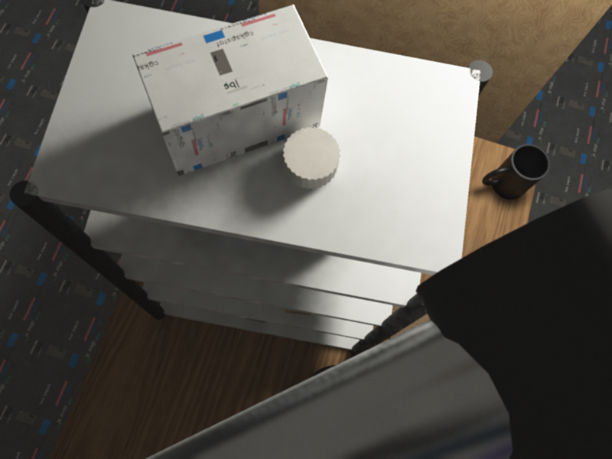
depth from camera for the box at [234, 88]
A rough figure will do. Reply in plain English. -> The distance from the camera to the box at [234, 88] is 400 millimetres.
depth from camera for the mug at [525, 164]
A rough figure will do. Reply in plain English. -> The distance from the camera to the mug at [525, 164] is 1073 millimetres.
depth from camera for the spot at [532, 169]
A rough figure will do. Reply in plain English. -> The distance from the camera to the spot at [532, 169] is 1062 millimetres.
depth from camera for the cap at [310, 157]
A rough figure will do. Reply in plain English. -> The distance from the camera to the cap at [310, 157] is 449 millimetres.
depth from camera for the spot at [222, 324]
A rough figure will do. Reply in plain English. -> The distance from the camera to the spot at [222, 324] is 976 millimetres.
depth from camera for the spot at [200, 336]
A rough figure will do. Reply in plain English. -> The distance from the camera to the spot at [200, 336] is 980 millimetres.
